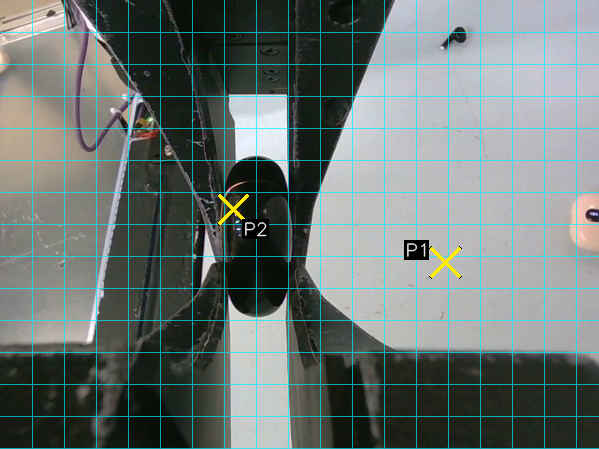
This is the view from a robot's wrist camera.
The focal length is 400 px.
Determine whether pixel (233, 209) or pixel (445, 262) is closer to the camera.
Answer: pixel (233, 209)
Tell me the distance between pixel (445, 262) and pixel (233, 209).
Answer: 31.4 centimetres
